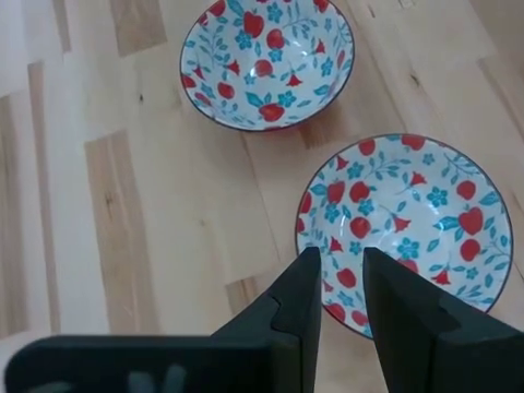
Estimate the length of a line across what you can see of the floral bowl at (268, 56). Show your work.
Actual size ≈ 11.9 cm
Opposite edges: (180, 65), (352, 65)
Size in the image = 352 − 180 = 172 px
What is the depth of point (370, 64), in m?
0.294
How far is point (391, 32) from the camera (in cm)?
30.1
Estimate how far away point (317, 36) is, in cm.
26.9
